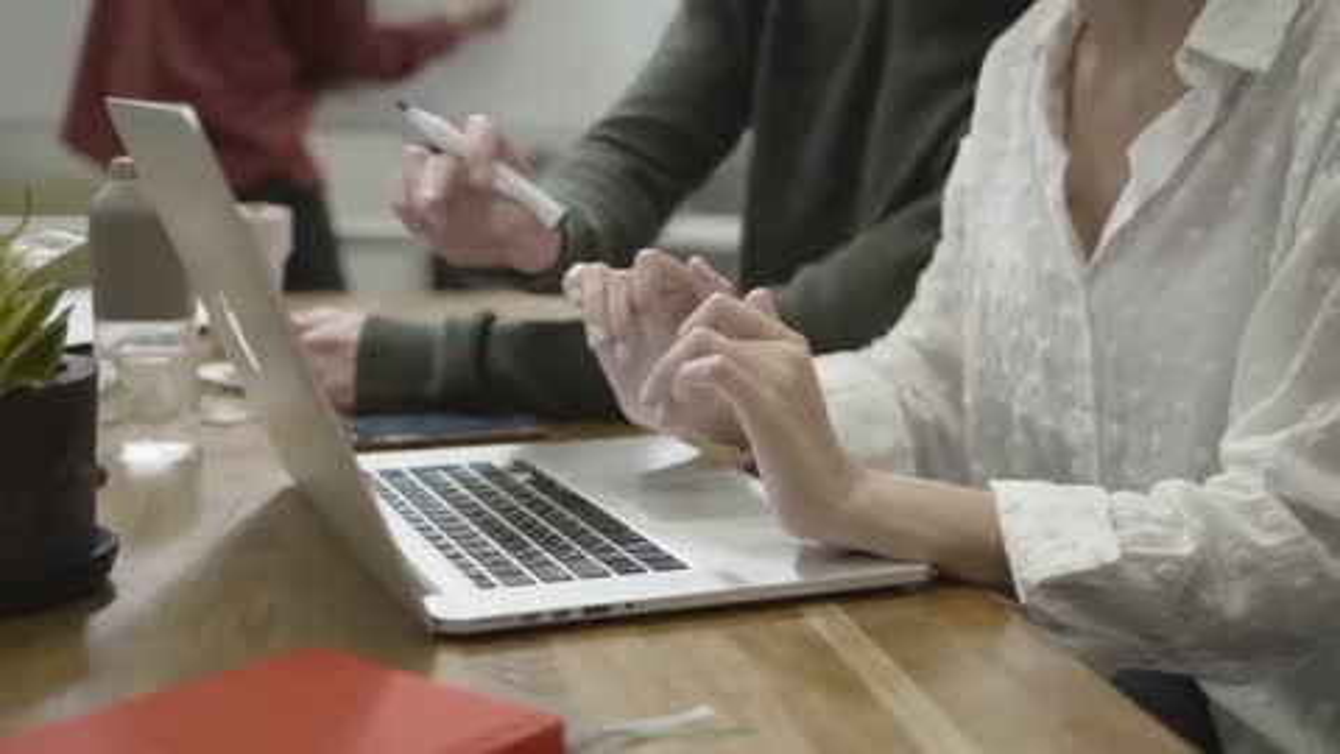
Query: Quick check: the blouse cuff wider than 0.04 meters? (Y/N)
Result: Y
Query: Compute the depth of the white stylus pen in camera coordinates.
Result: 1.49 meters
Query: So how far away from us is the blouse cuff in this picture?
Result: 1.17 meters
